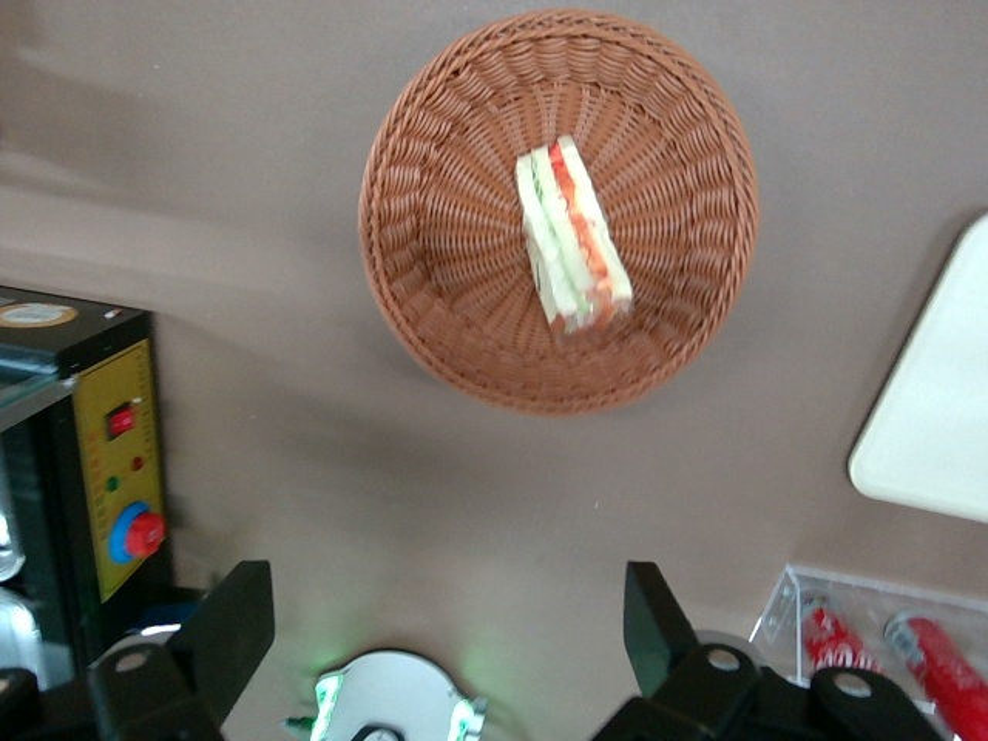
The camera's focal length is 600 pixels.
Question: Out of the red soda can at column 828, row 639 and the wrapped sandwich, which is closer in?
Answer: the wrapped sandwich

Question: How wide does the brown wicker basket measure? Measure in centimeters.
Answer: 28.6cm

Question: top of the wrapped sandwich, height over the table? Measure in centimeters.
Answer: 13.0cm

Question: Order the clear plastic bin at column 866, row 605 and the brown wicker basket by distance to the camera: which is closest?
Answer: the brown wicker basket

